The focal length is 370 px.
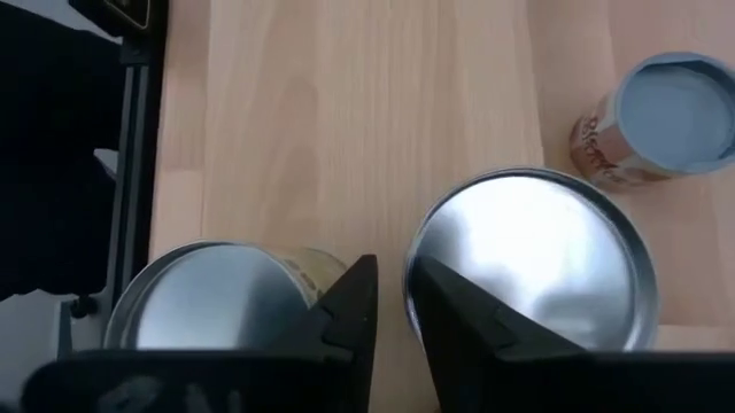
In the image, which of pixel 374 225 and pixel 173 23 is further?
pixel 173 23

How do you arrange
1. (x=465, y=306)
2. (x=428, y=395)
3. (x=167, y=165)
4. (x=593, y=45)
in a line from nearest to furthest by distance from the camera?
1. (x=465, y=306)
2. (x=428, y=395)
3. (x=593, y=45)
4. (x=167, y=165)

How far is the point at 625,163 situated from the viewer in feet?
0.652

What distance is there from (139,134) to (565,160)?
0.304 meters

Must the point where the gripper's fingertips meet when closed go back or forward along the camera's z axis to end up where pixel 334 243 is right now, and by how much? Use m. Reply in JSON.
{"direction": "forward", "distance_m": 0.095}

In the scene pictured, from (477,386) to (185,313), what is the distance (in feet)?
0.283

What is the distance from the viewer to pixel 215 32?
0.234 meters

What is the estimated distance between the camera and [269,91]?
22.3cm

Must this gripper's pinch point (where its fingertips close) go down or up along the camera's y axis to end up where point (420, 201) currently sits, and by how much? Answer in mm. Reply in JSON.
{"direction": "up", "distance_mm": 21}

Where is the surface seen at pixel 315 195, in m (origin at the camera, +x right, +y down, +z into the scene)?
(-0.029, -0.006, 0.210)

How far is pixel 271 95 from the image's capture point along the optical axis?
0.222 meters

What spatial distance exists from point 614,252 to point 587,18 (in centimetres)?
20.9

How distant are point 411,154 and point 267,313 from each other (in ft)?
0.423

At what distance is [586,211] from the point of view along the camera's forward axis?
12.3 centimetres

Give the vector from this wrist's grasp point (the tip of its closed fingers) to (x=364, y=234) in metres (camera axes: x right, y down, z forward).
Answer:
(-0.011, -0.003, 0.094)

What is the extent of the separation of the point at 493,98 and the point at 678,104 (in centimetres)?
9.1

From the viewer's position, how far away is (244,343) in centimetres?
10.5

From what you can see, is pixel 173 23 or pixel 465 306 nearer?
pixel 465 306

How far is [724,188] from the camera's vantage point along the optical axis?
0.226 meters

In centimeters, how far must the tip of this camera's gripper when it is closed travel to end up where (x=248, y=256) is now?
4.5

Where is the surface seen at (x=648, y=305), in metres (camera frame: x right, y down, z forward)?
(0.090, 0.032, 0.118)

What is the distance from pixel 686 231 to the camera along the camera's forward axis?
0.225 m

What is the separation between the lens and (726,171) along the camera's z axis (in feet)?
0.748

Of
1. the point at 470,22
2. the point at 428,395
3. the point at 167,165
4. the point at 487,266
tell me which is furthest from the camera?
the point at 167,165

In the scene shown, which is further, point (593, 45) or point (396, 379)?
point (593, 45)

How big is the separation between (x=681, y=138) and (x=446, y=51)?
0.129 metres

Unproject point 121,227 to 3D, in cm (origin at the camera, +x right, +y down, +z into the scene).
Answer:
(-17.8, 1.6, 26.7)
